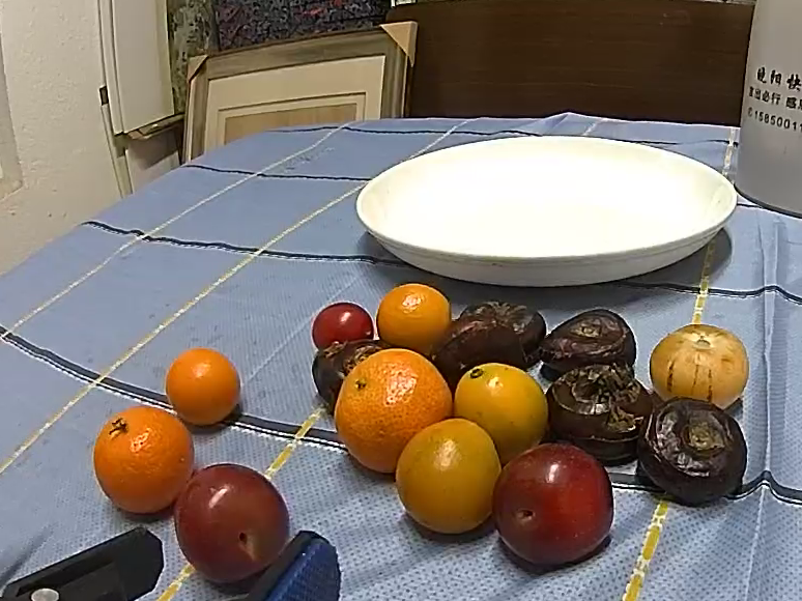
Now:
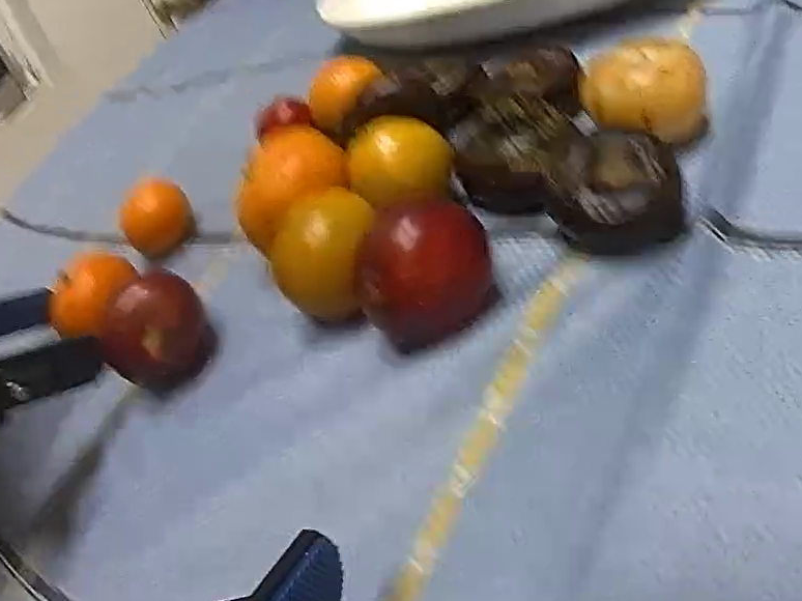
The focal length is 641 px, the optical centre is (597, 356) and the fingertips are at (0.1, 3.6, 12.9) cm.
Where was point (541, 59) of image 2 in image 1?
[601, 323]
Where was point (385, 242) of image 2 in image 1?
[538, 482]
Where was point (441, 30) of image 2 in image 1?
[499, 272]
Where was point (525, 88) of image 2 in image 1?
[596, 349]
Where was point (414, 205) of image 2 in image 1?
[556, 454]
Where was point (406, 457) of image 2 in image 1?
out of view
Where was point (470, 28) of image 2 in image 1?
[527, 275]
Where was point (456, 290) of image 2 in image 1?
[594, 528]
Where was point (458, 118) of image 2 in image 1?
[532, 362]
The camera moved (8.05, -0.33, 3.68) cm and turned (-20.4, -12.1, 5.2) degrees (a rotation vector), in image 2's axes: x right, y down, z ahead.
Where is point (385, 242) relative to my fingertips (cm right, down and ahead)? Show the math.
In image 1: (538, 482)
Lens distortion: small
Without the rotation = (538, 482) rotated by (20.4, 12.1, -5.2) degrees = (676, 249)
Parallax in x = 676 − 385 = 291 px
Pixels from centre = 676 − 597 = 79 px
Depth = (focal length × move right − pixels from centre × move ahead) / parallax = (641 × 8.05 − 79 × 3.68) / 291 = (5160.05 − 290.72) / 291 = 4869.33 / 291 = 16.7 cm
Right of the camera ≈ -5.8 cm
Down from the camera ≈ -3.1 cm
Offset = (right, down, depth) − fingertips = (-5.8, -3.1, 16.7) − (0.1, 3.6, 12.9) = (-5.9, -6.7, 3.8) cm
Is that point where the fingertips would close? no
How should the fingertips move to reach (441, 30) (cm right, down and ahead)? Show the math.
In image 1: (499, 272)
Lens distortion: too large to triangulate
Depth ≈ 26.6 cm
Right of the camera ≈ -7.3 cm
Down from the camera ≈ -15.3 cm
Offset = (right, down, depth) − fingertips = (-7.3, -15.3, 26.6) − (0.1, 3.6, 12.9) = (-7.4, -18.9, 13.7) cm
Is that point where the fingertips would close? no
